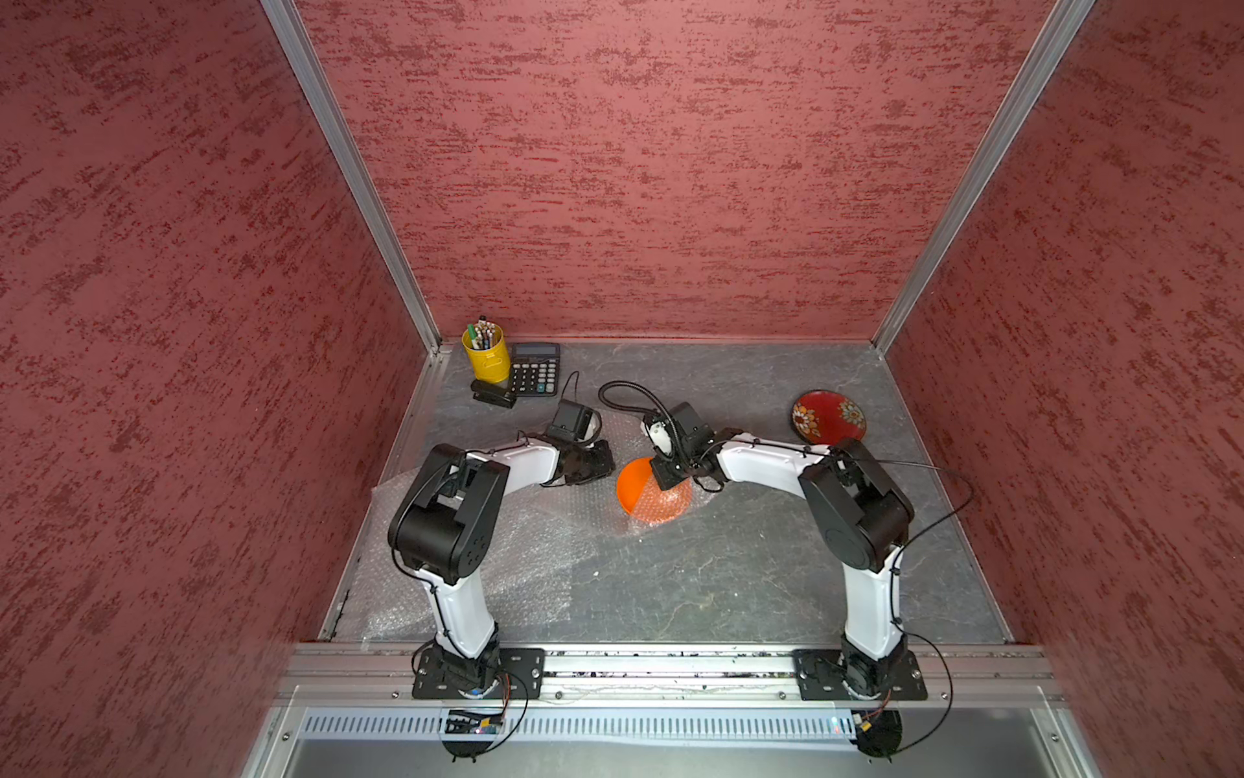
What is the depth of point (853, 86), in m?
0.80
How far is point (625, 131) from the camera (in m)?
0.85
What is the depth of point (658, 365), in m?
1.20
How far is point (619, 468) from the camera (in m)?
0.98
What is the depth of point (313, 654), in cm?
78.9
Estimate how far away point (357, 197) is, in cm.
93.2
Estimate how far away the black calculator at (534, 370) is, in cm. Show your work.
Physical size ≈ 12.6 cm
Opposite edges: (508, 370), (560, 370)
Size in the image = 560 − 508 = 52 px
Focal length ≈ 470 px
Depth = focal length × physical size / size in the image = 470 × 12.6 / 52 = 113.9 cm
